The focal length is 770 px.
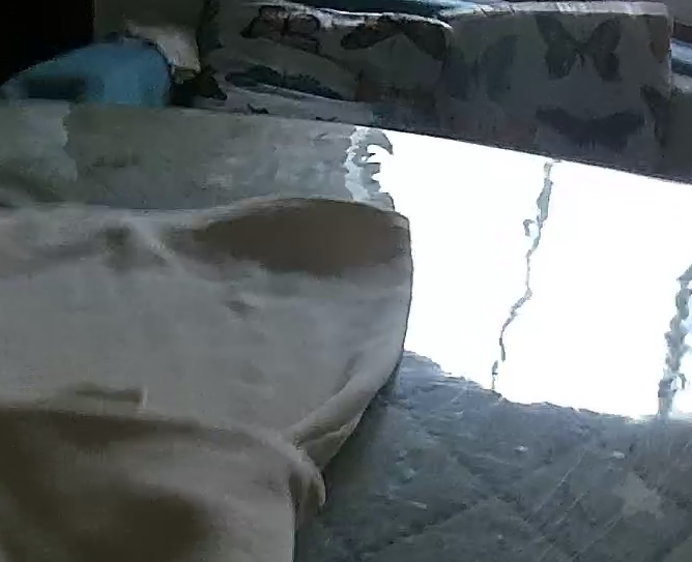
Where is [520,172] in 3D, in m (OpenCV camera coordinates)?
(0.135, -0.086, 0.577)

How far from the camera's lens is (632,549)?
220 mm

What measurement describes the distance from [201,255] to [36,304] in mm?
88

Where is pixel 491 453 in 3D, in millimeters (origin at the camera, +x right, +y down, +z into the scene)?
(51, 58, 257)

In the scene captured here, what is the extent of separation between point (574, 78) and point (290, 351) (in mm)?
1726

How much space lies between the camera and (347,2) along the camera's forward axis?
1.965 m

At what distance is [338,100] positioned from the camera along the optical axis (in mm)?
1841

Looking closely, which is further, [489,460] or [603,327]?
[603,327]

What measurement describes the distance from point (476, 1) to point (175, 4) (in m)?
0.854

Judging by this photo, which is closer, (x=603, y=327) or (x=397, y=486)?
(x=397, y=486)

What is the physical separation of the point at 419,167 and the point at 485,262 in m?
0.161

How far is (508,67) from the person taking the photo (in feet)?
6.029

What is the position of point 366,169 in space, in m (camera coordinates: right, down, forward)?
(0.015, -0.077, 0.527)

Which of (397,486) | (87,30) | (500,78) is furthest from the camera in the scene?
(87,30)

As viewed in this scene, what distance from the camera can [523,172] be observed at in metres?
0.578

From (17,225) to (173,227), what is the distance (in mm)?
83

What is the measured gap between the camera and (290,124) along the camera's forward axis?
61.5 cm

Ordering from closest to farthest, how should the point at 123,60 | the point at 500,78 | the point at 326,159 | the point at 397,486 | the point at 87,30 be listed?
the point at 397,486
the point at 326,159
the point at 123,60
the point at 500,78
the point at 87,30

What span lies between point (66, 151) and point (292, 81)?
1382mm

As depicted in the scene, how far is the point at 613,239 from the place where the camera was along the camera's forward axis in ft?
1.544

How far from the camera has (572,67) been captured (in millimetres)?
1821

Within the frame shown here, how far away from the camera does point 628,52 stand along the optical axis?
5.925 feet

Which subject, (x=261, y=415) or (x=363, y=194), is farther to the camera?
(x=363, y=194)
